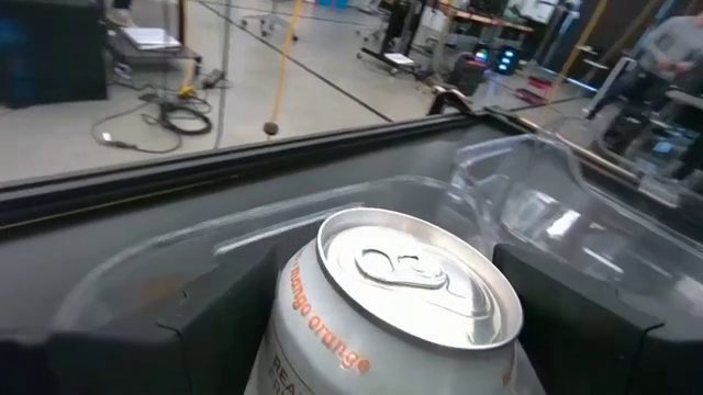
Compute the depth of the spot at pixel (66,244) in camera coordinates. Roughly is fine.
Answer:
Looks like 22 cm.
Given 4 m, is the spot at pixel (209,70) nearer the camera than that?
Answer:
Yes
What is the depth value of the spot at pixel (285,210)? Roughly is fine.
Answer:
The depth is 31 cm.
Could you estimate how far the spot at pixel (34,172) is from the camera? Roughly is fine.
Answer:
I'd estimate 131 cm.
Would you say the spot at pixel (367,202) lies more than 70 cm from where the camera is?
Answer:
No
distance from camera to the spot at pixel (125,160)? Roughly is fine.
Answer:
The camera is 150 cm from the spot at pixel (125,160).
